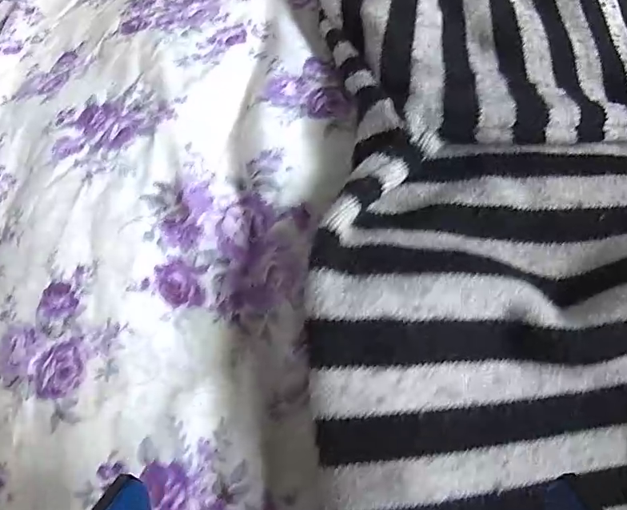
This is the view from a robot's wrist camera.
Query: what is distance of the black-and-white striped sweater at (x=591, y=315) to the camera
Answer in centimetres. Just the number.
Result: 14.3
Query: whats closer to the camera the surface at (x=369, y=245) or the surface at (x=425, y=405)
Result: surface at (x=425, y=405)
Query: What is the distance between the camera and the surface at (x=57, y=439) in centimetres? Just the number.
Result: 13.6
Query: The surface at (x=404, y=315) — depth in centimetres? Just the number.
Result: 14.4
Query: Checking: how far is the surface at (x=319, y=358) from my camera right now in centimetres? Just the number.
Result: 13.8
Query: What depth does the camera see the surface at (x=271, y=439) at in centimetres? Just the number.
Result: 14.7
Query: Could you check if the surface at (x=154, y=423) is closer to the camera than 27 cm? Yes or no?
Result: yes
